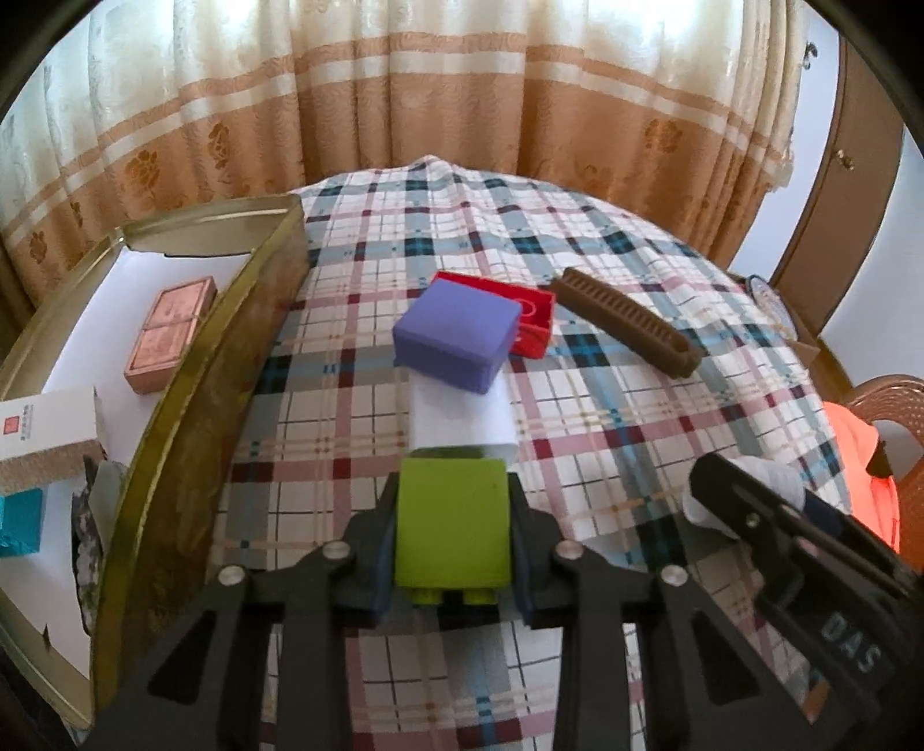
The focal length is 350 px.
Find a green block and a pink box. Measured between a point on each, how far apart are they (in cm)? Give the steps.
Green block: pixel (454, 504), depth ≈ 9.6 cm
Pink box: pixel (174, 316), depth ≈ 14.8 cm
Gap across the image ≈ 17.1 cm
Depth gap = 14.8 - 9.6 = 5.2 cm
Distance = √(gap across the image² + depth gap²) = √(17.1² + 5.2²) = 17.9 cm
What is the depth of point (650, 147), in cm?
49.5
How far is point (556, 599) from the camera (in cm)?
6.7
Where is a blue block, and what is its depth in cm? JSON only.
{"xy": [457, 335], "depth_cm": 12.3}
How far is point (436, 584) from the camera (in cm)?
8.6
